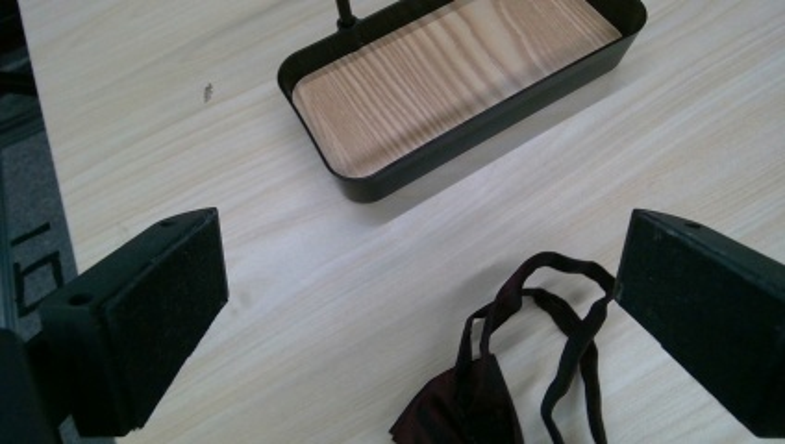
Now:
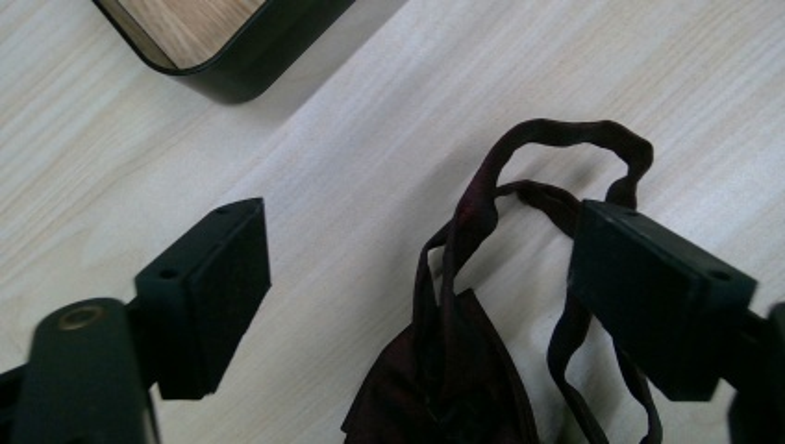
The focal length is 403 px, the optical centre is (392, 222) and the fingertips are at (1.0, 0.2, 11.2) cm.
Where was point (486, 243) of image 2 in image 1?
[507, 325]
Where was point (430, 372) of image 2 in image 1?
[462, 398]
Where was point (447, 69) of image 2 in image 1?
[499, 212]
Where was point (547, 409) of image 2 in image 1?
out of view
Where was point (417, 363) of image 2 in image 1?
[456, 389]
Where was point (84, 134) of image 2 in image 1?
[255, 197]
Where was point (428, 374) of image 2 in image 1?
[461, 399]
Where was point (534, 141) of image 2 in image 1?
[549, 265]
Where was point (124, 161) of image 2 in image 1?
[276, 221]
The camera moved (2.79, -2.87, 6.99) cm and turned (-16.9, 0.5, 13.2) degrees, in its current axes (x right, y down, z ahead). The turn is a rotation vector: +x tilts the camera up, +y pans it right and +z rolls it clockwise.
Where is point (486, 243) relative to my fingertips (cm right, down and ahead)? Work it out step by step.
Match in image 1: (507, 325)
Lens distortion: small
Corrected for the turn = (507, 325) rotated by (16.9, -0.5, -13.2) degrees = (507, 177)
Shift in y = 177 - 243 = -66 px
Pixels from centre = 177 - 222 = -45 px
Depth = (focal length × move down - pixels from centre × move ahead) / shift = (403 × (-2.87) - (-45) × 6.99) / (-66) = (-1156.61 - (-314.55)) / (-66) = -842.06 / (-66) = 12.8 cm
Right of the camera = (x - centre x) × depth / focal length = (486 - 392) × 12.8 / 403 = 3.0 cm
Down from the camera = (y - centre y) × depth / focal length = (243 - 222) × 12.8 / 403 = 0.7 cm
Offset = (right, down, depth) - fingertips = (3.0, 0.7, 12.8) - (1.0, 0.2, 11.2) = (2.0, 0.5, 1.6) cm
Between the fingers? maybe
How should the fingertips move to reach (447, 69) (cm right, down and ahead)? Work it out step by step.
Match in image 1: (499, 212)
Lens distortion: small
Corrected for the turn = (499, 212) rotated by (16.9, -0.5, -13.2) degrees = (482, 64)
Shift in x = 482 - 447 = 35 px
Pixels from centre = 482 - 392 = 90 px
Depth = (focal length × move right - pixels from centre × move ahead) / shift = (403 × 2.79 - 90 × 6.99) / 35 = (1124.37 - 629.1) / 35 = 495.27 / 35 = 14.2 cm
Right of the camera = (x - centre x) × depth / focal length = (447 - 392) × 14.2 / 403 = 1.9 cm
Down from the camera = (y - centre y) × depth / focal length = (69 - 222) × 14.2 / 403 = -5.4 cm
Offset = (right, down, depth) - fingertips = (1.9, -5.4, 14.2) - (1.0, 0.2, 11.2) = (0.9, -5.6, 3.0) cm
Between the fingers? no
